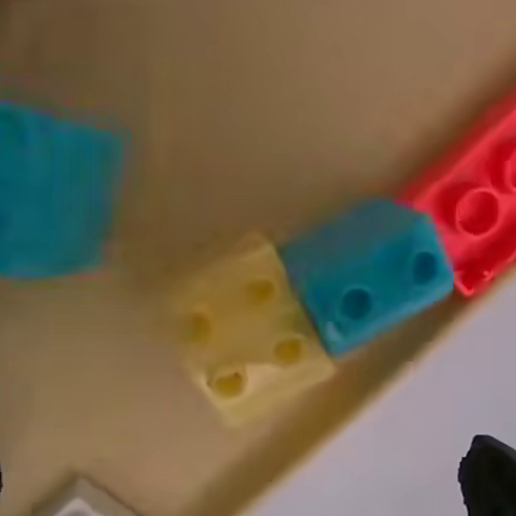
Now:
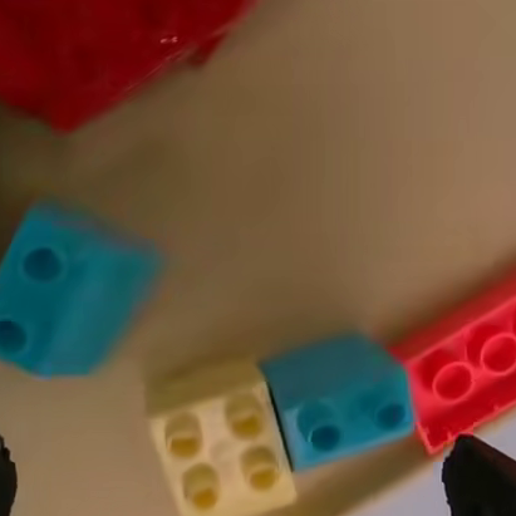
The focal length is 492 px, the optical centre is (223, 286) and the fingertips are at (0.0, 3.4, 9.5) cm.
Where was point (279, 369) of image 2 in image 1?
[298, 249]
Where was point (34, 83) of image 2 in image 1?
out of view
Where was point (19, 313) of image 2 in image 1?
out of view
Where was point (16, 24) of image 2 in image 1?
out of view
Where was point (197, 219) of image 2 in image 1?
[151, 89]
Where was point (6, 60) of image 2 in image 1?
out of view
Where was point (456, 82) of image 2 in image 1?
out of view
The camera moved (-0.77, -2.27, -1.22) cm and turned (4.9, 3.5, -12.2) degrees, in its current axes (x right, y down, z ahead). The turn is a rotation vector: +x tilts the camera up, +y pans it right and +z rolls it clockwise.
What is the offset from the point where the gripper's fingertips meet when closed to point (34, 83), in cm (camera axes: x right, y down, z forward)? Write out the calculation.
Match in image 1: out of view, so can't triangulate
Depth ≈ 9.2 cm
Right of the camera = (x - centre x) · depth / focal length = (34 - 223) · 9.2 / 492 = -3.5 cm
Down from the camera = (y - centre y) · depth / focal length = (83 - 286) · 9.2 / 492 = -3.8 cm
Offset = (right, down, depth) - fingertips = (-3.5, -3.8, 9.2) - (0.0, 3.4, 9.5) = (-3.5, -7.2, -0.3) cm
Would closing now pinch that exact spot? no
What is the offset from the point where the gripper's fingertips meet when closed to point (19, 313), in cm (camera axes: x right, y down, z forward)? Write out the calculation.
Match in image 1: out of view, so can't triangulate
Depth ≈ 9.9 cm
Right of the camera = (x - centre x) · depth / focal length = (19 - 223) · 9.9 / 492 = -4.1 cm
Down from the camera = (y - centre y) · depth / focal length = (313 - 286) · 9.9 / 492 = 0.5 cm
Offset = (right, down, depth) - fingertips = (-4.1, 0.5, 9.9) - (0.0, 3.4, 9.5) = (-4.1, -2.9, 0.4) cm
Would closing now pinch that exact spot? no
